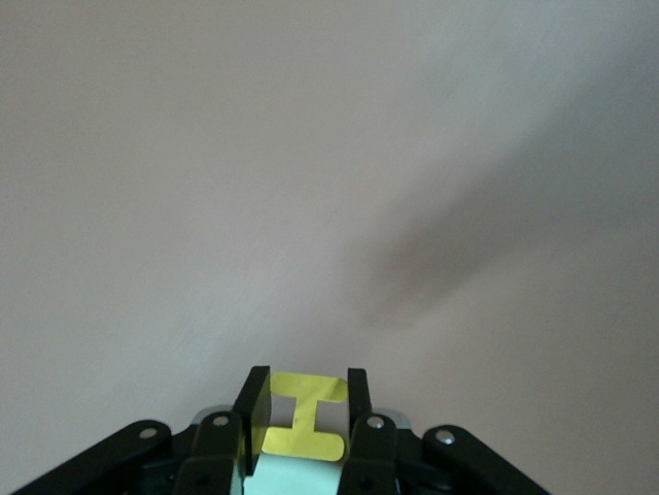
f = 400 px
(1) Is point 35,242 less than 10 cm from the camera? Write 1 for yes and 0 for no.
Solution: 0
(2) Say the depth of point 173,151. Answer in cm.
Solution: approximately 25.3 cm
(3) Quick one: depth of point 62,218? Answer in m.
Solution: approximately 0.271 m
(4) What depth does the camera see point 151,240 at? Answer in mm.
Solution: approximately 263 mm
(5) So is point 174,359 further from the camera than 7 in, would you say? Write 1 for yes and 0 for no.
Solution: 1
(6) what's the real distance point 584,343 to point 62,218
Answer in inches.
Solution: approximately 13.5 in
